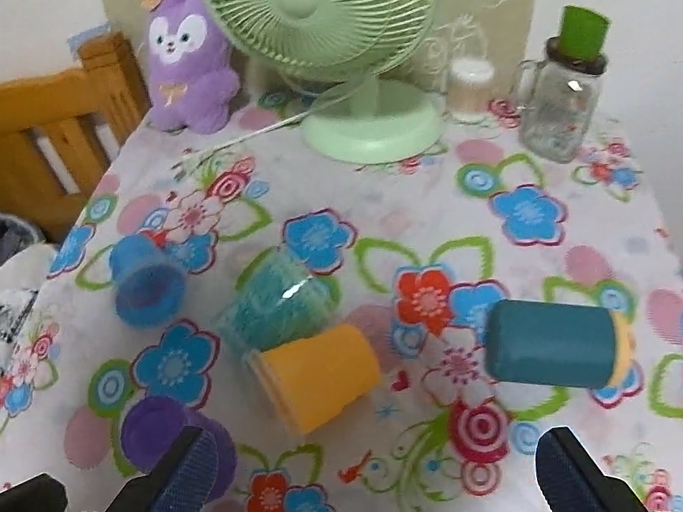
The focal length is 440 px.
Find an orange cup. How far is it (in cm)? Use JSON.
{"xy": [318, 378], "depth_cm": 28.4}
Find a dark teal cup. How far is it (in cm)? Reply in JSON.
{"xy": [556, 344], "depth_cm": 30.3}
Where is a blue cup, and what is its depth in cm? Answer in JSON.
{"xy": [146, 285], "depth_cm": 37.4}
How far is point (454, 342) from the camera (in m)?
0.36
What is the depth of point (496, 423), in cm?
32.3
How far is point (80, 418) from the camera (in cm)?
32.6
